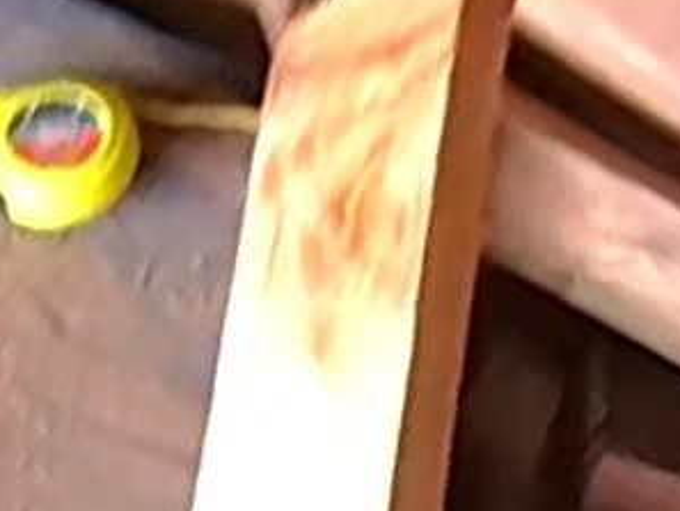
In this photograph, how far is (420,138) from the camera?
383 millimetres

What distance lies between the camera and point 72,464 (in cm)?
71.7

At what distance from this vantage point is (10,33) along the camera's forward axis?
2.674ft

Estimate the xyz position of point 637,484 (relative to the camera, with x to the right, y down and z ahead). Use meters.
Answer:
(0.155, 0.121, 0.945)

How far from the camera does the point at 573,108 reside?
0.951m

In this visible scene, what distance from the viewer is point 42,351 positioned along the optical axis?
739 millimetres

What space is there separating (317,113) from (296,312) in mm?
47

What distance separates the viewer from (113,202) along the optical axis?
0.765 metres

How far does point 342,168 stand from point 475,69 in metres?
0.036

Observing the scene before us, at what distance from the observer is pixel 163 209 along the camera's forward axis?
2.540ft

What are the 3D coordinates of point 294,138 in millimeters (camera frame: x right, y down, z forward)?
(-11, -27, 401)

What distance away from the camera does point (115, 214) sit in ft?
2.527

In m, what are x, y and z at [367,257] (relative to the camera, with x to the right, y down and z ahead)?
(0.006, 0.001, 0.382)

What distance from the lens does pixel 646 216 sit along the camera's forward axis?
2.752 feet
